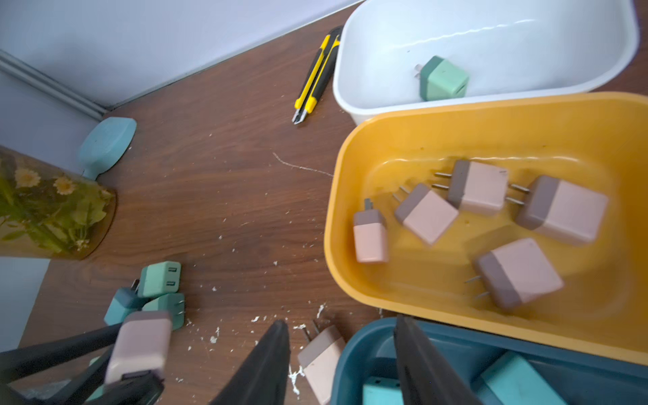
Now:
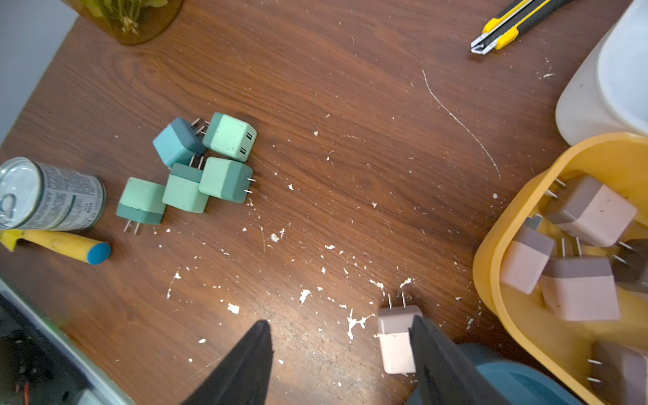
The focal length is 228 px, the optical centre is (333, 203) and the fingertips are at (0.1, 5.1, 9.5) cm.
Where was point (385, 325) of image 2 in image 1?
[303, 359]
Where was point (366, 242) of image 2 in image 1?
[280, 297]
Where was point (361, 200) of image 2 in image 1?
[265, 266]
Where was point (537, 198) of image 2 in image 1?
[336, 187]
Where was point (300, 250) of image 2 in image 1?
[235, 337]
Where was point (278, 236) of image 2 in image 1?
[215, 336]
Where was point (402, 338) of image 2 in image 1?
[321, 361]
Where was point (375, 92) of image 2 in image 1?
[249, 185]
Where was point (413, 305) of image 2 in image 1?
[330, 326]
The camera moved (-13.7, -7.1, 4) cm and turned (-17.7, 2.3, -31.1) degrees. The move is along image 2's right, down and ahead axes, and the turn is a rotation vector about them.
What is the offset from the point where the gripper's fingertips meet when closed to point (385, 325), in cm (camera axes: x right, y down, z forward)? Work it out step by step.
Same point in image 1: (303, 359)
Lens distortion: small
With the camera's turn undone = (303, 359) rotated by (17.7, -2.3, 31.1) degrees = (248, 241)
Shift in x = 248 − 385 = -137 px
Pixels from centre = 248 − 333 = -85 px
Depth = (focal length × move right − pixels from centre × move ahead) ÷ shift = (228 × (-13.7) − (-85) × 4) ÷ (-137) = (-3123.6 − (-340)) ÷ (-137) = -2783.6 ÷ (-137) = 20.3 cm
Right of the camera ≈ 4.6 cm
Down from the camera ≈ 10.2 cm
Offset = (right, down, depth) − fingertips = (4.6, 10.2, 20.3) − (0.1, 5.1, 9.5) = (4.5, 5.1, 10.8) cm
Would closing now pinch that exact spot? no
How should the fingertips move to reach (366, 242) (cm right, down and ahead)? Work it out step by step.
Same point in image 1: (280, 297)
Lens distortion: small
With the camera's turn undone = (280, 297) rotated by (17.7, -2.3, 31.1) degrees = (252, 185)
Shift in x = 252 − 366 = -114 px
Pixels from centre = 252 − 333 = -81 px
Depth = (focal length × move right − pixels from centre × move ahead) ÷ shift = (228 × (-13.7) − (-81) × 4) ÷ (-114) = (-3123.6 − (-324)) ÷ (-114) = -2799.6 ÷ (-114) = 24.6 cm
Right of the camera ≈ 3.6 cm
Down from the camera ≈ 3.9 cm
Offset = (right, down, depth) − fingertips = (3.6, 3.9, 24.6) − (0.1, 5.1, 9.5) = (3.5, -1.2, 15.1) cm
Would closing now pinch that exact spot? no
